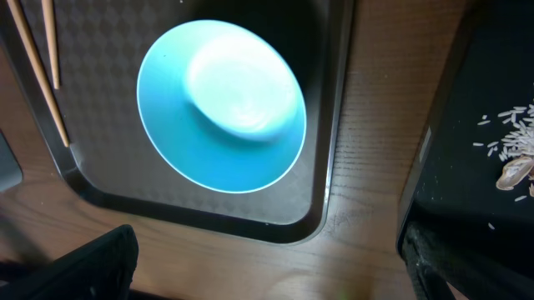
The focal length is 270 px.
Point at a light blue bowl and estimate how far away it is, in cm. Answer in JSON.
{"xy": [230, 145], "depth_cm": 23.3}
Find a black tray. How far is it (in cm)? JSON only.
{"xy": [113, 169], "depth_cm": 29.9}
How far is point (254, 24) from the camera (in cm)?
19.0
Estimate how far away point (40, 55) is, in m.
0.249
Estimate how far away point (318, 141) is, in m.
0.219
